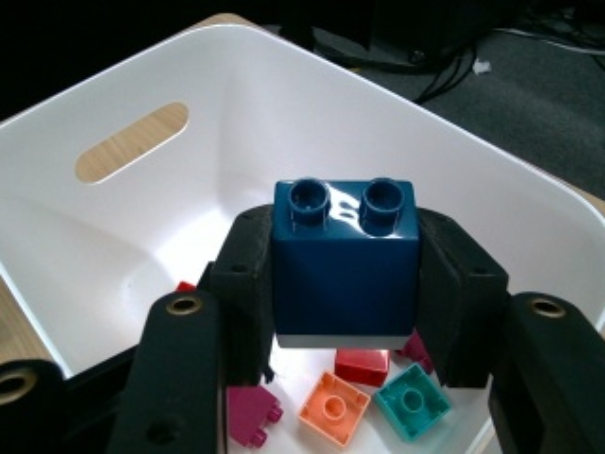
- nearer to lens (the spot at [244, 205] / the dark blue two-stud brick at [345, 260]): the dark blue two-stud brick at [345, 260]
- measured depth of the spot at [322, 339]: 0.106 metres
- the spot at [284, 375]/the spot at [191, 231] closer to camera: the spot at [284, 375]
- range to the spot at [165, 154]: 0.289 metres
